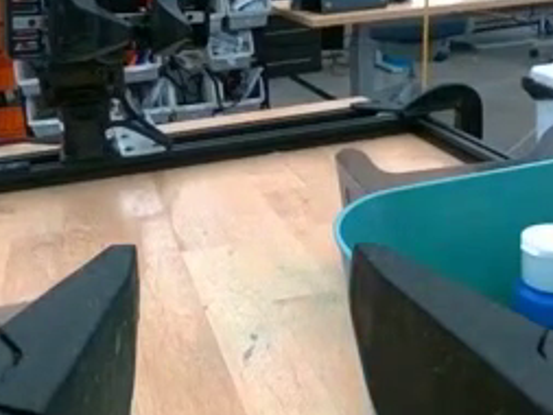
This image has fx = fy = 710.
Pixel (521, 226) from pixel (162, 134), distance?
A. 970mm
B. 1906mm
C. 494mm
C. 494mm
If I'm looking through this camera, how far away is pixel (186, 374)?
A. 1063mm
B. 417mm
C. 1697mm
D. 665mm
B. 417mm
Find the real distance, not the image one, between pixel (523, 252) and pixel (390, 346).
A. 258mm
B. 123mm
A. 258mm
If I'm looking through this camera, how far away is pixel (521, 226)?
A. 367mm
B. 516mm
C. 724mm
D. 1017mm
A. 367mm
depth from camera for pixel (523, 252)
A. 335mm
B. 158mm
A. 335mm
